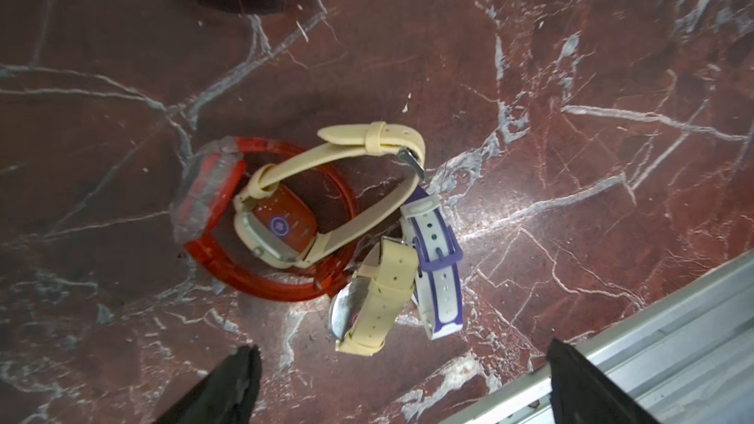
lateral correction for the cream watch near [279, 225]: left 2 inches
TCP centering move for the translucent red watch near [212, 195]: left 3 inches / up 1 inch
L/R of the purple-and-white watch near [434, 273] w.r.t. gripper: right
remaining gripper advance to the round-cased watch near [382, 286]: 1 inch
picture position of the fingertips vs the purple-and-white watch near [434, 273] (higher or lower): lower
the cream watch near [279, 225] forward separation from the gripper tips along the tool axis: 2 inches
